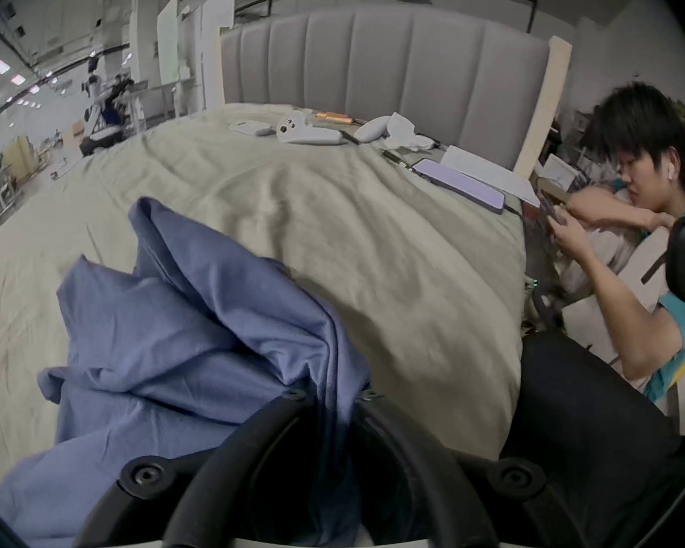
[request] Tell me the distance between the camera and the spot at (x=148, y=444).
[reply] Approx. 3 in.
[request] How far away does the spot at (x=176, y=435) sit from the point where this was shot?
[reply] Approx. 4 in.
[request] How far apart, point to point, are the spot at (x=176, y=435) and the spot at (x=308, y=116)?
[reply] Approx. 27 in.
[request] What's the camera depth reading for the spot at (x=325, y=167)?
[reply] Approx. 12 in.
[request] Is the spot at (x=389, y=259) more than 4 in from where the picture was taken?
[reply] Yes.
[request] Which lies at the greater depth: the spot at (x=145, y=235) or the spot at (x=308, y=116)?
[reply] The spot at (x=308, y=116).
